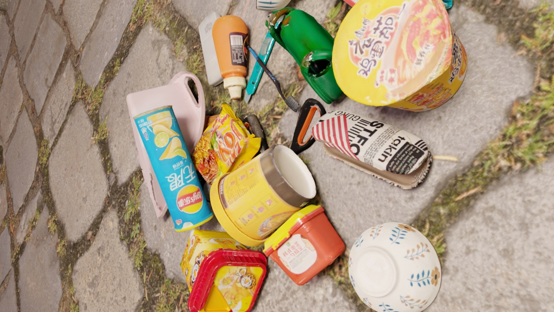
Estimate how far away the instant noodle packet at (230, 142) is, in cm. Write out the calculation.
Edge pixels: (197, 170), (244, 124)
True size parallel to the image plane ≈ 11.4 cm
Size in the image = √((244 − 197)² + (170 − 124)²) = 66 px
Focal length ≈ 400 px
Distance = focal length × true size ÷ size in the image = 400 × 11.4 ÷ 66 = 69.1 cm
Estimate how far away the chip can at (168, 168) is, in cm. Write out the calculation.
Edge pixels: (151, 110), (196, 227)
True size parallel to the image plane ≈ 21.8 cm
Size in the image = √((196 − 151)² + (227 − 110)²) = 125 px
Distance = focal length × true size ÷ size in the image = 400 × 21.8 ÷ 125 = 69.8 cm
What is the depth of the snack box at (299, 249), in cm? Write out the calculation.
Edge pixels: (267, 256), (321, 206)
True size parallel to the image plane ≈ 10.3 cm
Size in the image = √((321 − 267)² + (256 − 206)²) = 74 px
Distance = focal length × true size ÷ size in the image = 400 × 10.3 ÷ 74 = 55.7 cm
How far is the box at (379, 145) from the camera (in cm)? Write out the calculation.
Edge pixels: (317, 121), (429, 170)
True size parallel to the image plane ≈ 16.2 cm
Size in the image = √((429 − 317)² + (170 − 121)²) = 122 px
Distance = focal length × true size ÷ size in the image = 400 × 16.2 ÷ 122 = 53.1 cm
